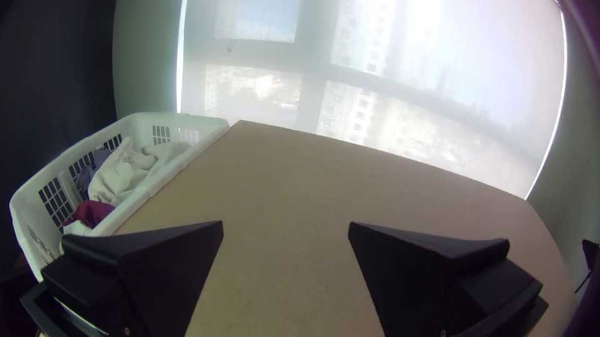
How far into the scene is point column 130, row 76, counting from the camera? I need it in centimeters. Approximately 83.5 cm.
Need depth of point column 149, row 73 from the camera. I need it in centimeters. I'd estimate 80.8 cm.
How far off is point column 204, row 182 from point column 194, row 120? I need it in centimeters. Just about 31.0 cm.
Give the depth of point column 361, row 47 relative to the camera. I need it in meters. 0.598 m, roughly.
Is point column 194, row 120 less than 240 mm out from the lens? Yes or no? no
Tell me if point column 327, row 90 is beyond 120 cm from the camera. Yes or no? no
